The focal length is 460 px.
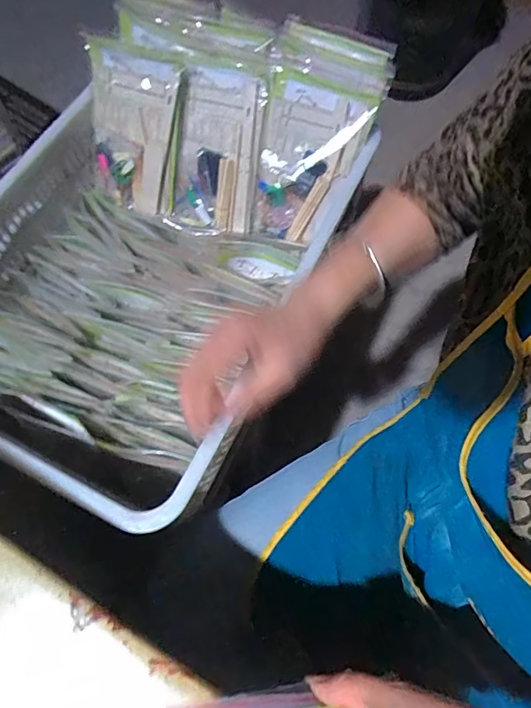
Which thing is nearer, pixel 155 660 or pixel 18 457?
pixel 155 660

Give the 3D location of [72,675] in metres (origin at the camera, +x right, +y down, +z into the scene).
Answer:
(-0.127, 0.213, 0.304)

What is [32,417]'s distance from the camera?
55.0cm

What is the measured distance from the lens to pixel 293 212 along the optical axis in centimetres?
67.1

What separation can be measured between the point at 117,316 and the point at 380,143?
1.407 ft

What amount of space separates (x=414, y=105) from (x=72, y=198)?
19.87 inches

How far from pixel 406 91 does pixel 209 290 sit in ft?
1.21

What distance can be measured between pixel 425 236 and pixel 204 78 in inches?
15.97

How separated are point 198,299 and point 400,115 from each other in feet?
1.20

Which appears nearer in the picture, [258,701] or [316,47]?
[258,701]

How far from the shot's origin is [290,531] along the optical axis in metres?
0.51

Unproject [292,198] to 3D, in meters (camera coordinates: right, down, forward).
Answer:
(0.039, -0.224, 0.663)

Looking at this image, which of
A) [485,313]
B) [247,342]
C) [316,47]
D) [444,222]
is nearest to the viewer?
[485,313]

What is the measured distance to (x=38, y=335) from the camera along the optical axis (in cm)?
62.5

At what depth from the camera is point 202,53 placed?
0.61 meters

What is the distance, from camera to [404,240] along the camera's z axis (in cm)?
41.2

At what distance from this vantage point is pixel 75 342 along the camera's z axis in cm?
62.3

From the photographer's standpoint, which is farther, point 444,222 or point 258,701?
point 444,222

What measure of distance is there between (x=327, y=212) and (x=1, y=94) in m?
1.29

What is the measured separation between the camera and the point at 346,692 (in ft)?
0.94

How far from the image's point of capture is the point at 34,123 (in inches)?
61.32

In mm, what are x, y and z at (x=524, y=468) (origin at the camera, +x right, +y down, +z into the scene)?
(146, 65, 260)

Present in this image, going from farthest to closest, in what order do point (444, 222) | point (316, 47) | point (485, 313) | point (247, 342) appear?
point (316, 47) → point (444, 222) → point (247, 342) → point (485, 313)
